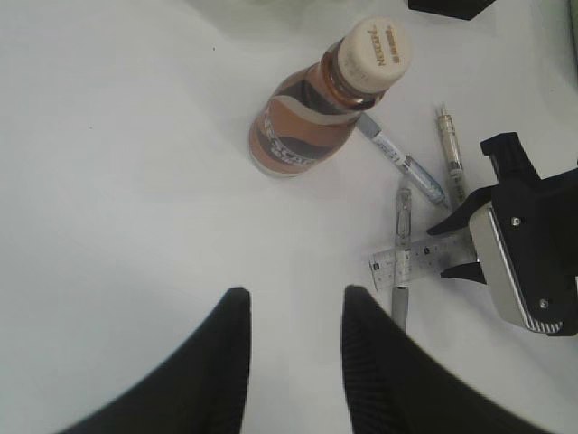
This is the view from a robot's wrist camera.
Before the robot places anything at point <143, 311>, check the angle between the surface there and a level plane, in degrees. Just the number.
0
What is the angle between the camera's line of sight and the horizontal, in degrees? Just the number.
70
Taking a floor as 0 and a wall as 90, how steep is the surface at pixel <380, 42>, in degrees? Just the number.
3
